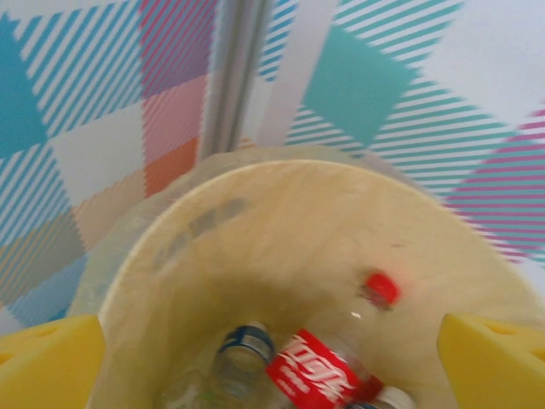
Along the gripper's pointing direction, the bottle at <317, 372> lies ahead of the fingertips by ten centimetres.
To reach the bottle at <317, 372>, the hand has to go right.
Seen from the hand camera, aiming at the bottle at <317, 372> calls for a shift down.
